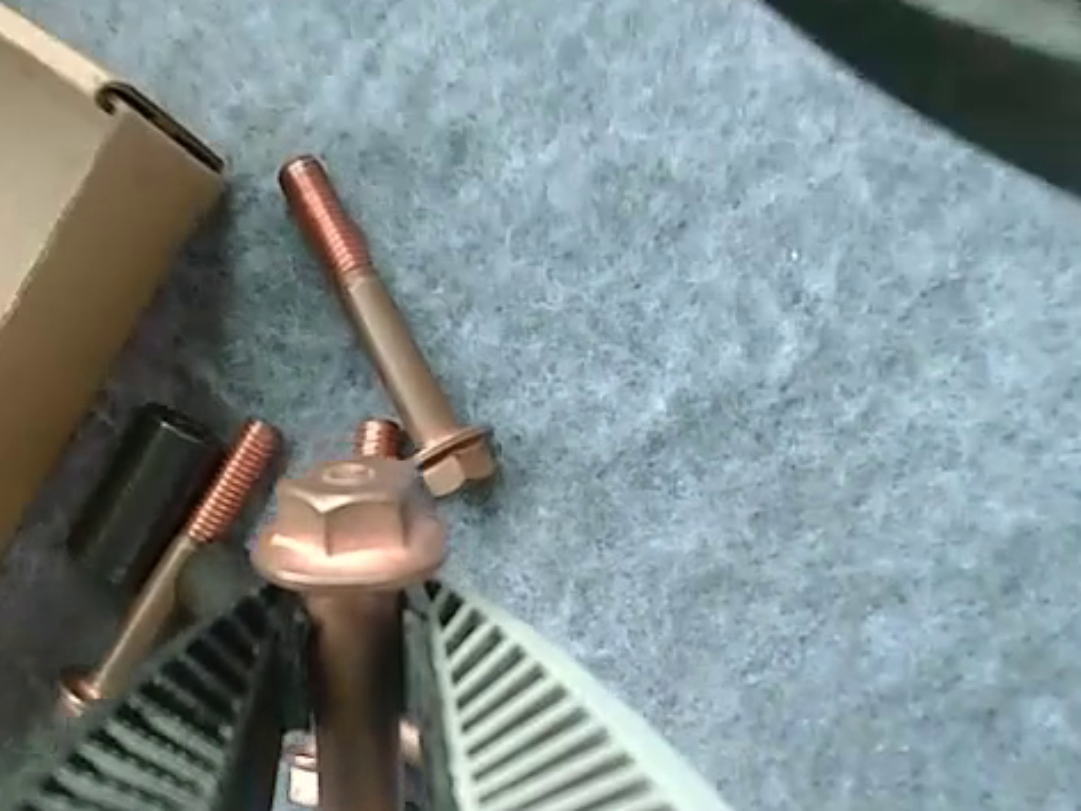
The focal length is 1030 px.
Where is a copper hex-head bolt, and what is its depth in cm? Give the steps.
Pixel: (456, 454)
Endpoints: (308, 157), (468, 479)
Size in the image = sqrt((468 - 308)^2 + (479 - 157)^2) = 360 px
Physical size: about 7.3 cm
Depth = focal length * physical size / size in the image = 1030 * 7.3 / 360 = 20.9 cm
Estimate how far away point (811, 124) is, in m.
0.197
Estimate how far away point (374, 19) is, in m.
0.212
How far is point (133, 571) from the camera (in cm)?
21.0
